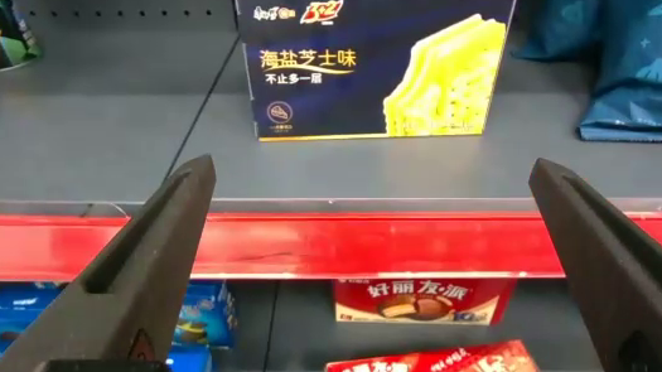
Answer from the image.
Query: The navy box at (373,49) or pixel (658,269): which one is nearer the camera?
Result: pixel (658,269)
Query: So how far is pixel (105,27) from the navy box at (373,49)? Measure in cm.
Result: 35.8 cm
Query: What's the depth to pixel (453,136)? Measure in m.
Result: 0.301 m
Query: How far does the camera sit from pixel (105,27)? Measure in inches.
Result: 18.8 in
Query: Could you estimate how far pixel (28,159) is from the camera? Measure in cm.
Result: 28.6 cm
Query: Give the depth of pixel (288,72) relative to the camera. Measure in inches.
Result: 10.9 in
